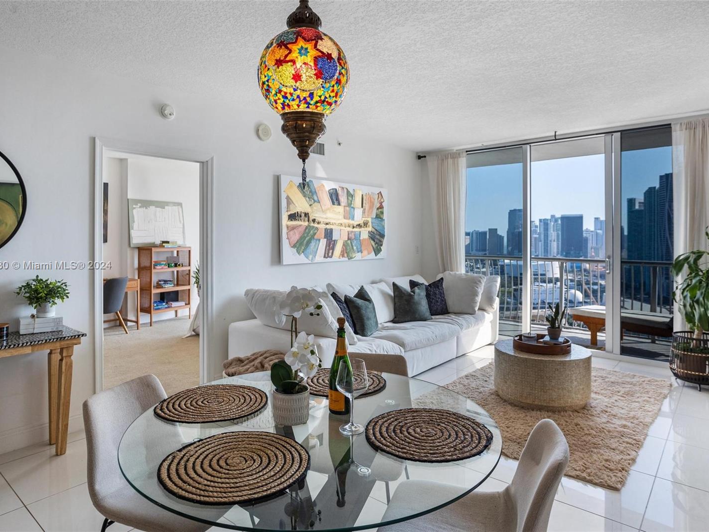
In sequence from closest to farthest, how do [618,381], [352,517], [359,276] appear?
[352,517]
[618,381]
[359,276]

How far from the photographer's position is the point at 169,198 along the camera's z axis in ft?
23.9

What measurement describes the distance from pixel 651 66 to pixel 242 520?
3.74m

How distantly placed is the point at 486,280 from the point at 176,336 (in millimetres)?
4170

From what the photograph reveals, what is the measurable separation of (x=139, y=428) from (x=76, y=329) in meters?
1.94

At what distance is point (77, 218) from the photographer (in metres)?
3.01

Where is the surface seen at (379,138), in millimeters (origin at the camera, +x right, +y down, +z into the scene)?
(305, -1564, 5425)

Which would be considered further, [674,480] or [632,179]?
[632,179]

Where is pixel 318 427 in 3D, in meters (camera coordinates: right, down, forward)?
(-0.12, 0.54, 1.48)

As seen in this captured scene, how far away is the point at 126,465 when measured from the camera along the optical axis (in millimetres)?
1246

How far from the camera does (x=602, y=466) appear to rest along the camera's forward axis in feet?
8.29

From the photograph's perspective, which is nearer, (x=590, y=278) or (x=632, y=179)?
(x=632, y=179)

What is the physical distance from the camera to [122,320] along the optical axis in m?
6.32

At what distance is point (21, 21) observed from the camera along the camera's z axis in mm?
2402

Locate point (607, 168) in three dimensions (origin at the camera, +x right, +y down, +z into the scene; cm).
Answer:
(276, -106, 484)

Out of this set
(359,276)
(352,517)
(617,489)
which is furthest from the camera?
(359,276)

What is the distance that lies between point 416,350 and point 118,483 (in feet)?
9.55

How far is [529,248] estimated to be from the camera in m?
5.47

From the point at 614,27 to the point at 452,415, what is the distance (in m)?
2.44

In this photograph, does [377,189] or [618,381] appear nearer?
[618,381]

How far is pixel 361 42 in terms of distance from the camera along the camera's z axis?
2698mm

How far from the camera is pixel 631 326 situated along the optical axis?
15.9ft

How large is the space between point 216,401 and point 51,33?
2.40m
